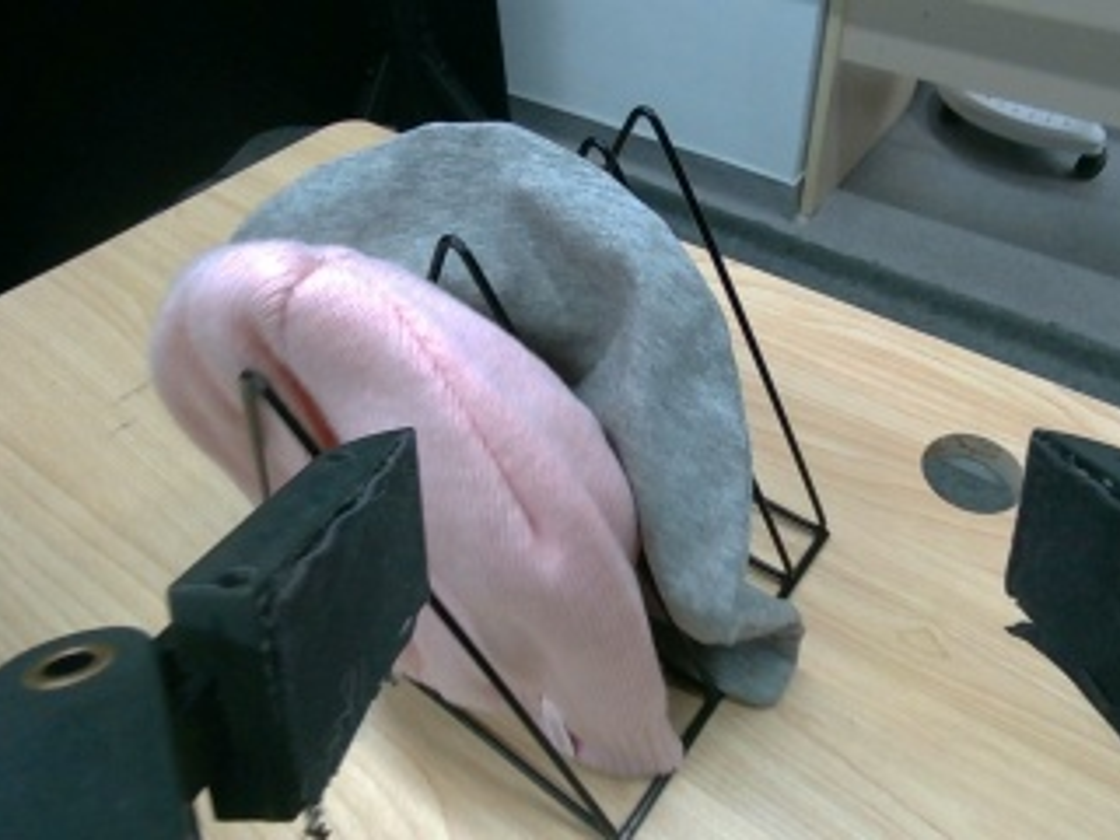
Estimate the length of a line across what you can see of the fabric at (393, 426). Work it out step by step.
Real size ≈ 14.8 cm
Opposite edges: (195, 264), (650, 637)
Size in the image = sqrt((650 - 195)^2 + (637 - 264)^2) = 588 px
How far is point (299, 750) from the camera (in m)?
0.065
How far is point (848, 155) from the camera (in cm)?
158.0
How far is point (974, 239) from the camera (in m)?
1.473
